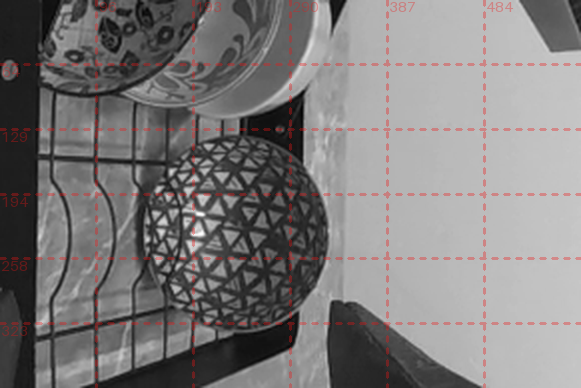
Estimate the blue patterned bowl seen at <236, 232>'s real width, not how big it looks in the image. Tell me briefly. I'd estimate 11.6cm.
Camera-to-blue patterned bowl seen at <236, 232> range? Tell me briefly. Roughly 48.1cm.
